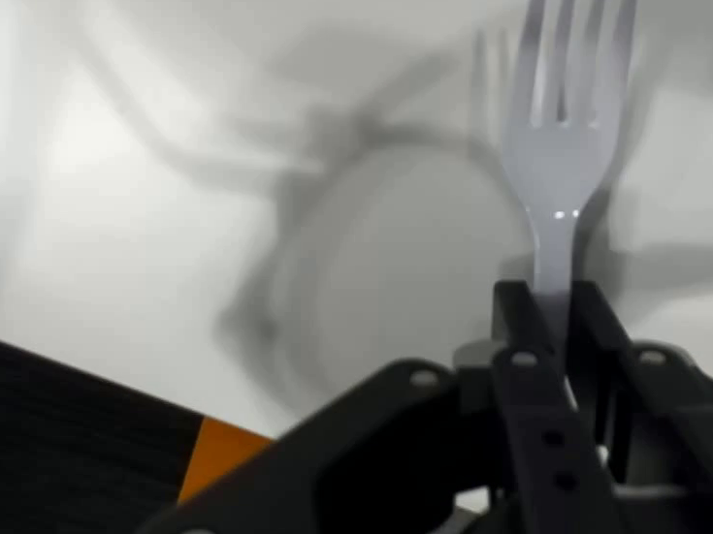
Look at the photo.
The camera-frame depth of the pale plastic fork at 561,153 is 17 centimetres.
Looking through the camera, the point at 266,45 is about 17 centimetres away.
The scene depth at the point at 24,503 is 102 centimetres.
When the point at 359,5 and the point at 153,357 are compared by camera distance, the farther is the point at 153,357.
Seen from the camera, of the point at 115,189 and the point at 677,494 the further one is the point at 115,189.
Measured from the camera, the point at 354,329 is 20 centimetres away.
